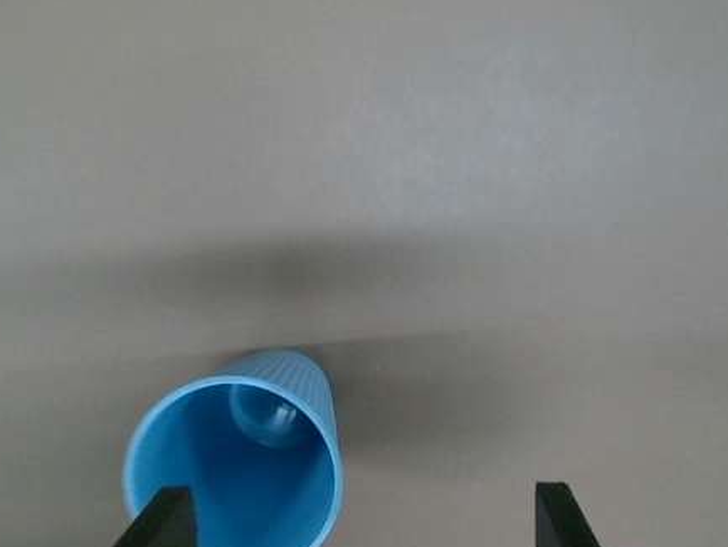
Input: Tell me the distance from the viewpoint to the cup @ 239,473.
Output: around 13.0 inches
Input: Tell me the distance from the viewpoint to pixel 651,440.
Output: around 14.0 inches
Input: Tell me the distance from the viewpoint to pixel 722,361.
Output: around 13.7 inches
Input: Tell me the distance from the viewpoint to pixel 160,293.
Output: around 14.0 inches
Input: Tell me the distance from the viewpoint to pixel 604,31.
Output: around 13.0 inches
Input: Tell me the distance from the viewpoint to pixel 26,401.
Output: around 14.4 inches
